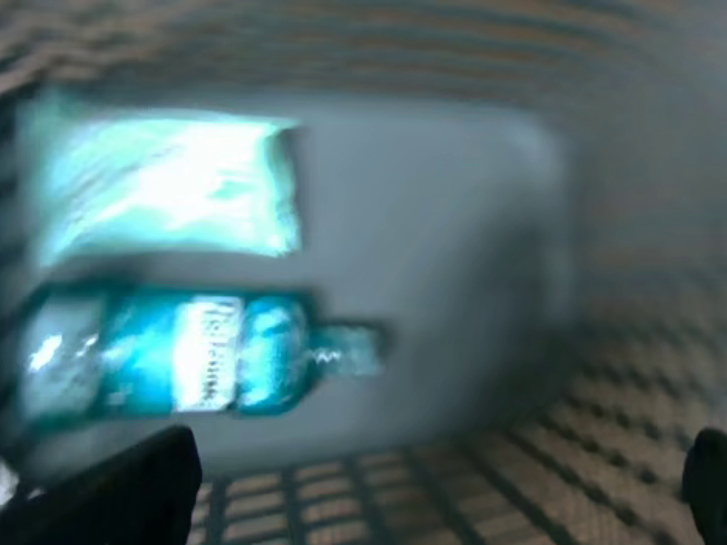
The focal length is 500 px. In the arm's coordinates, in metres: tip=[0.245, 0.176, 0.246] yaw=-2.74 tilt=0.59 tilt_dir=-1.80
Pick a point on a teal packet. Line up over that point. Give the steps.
Teal packet: at (148, 179)
Going straight down, the gripper lands at: (302, 337)
Error right in the image ~ -0.085 m
Error up in the image ~ 0.092 m
Image right, in the arm's axes = (cos(yaw), sin(yaw)) = (cos(-2.74), sin(-2.74)) = (-0.920, -0.391)
Image up, in the arm's axes = (-sin(yaw), cos(yaw)) = (0.391, -0.920)
Move = error right * image right + error up * image up = -0.085 * (-0.920, -0.391) + 0.092 * (0.391, -0.920) = (0.114, -0.051) m
Target = tip + move = (0.245, 0.176) + (0.114, -0.051) = (0.359, 0.125) m
Distance to move = sqrt(0.114**2 + (-0.051)**2) = 0.125 m
Lined up to begin with (within 0.02 m)? 0.125 >= 0.02, so no
